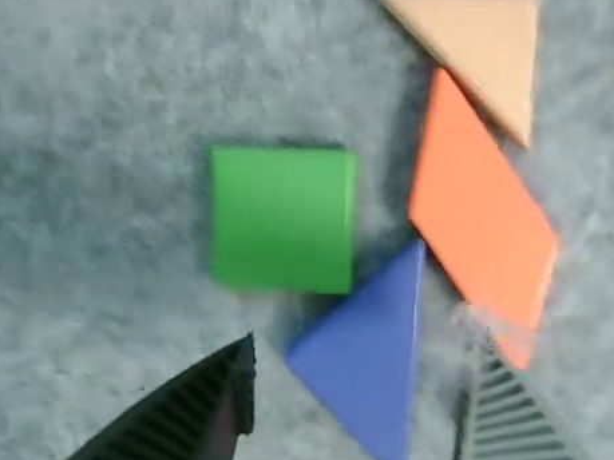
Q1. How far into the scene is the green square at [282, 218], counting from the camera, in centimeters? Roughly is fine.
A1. 15

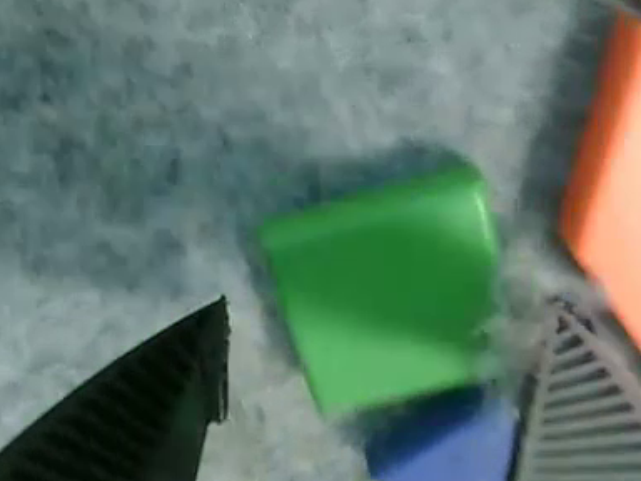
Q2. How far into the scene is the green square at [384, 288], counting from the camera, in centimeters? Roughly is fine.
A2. 12

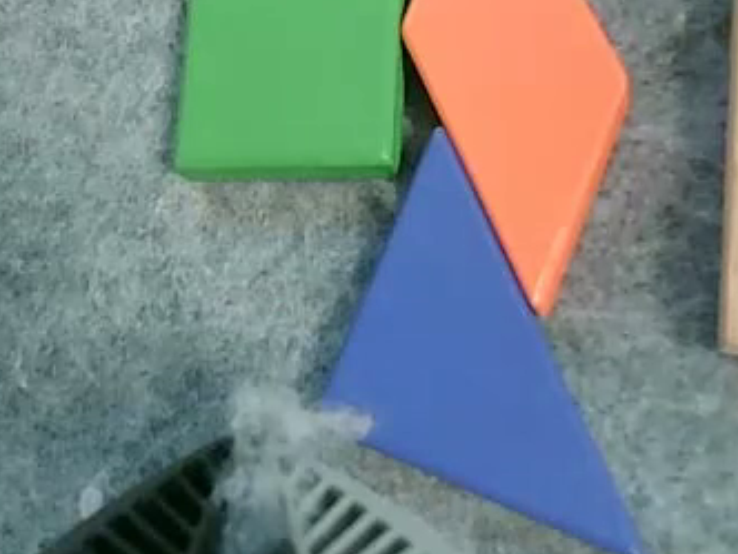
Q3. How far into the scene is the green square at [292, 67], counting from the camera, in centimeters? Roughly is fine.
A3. 16

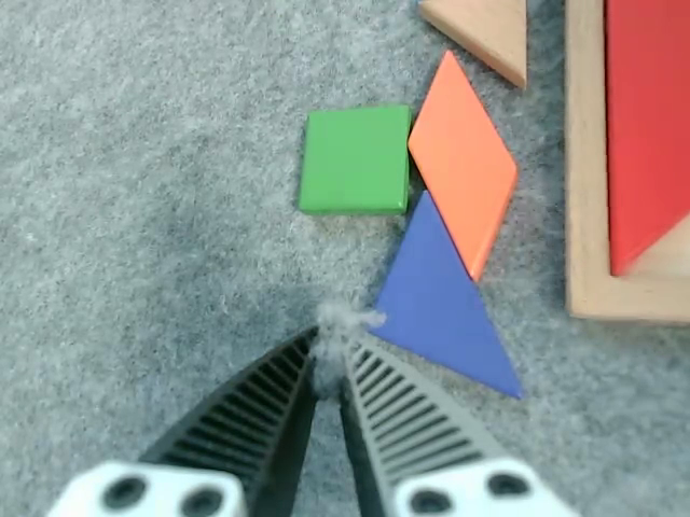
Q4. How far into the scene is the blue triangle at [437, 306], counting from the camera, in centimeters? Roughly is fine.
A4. 14

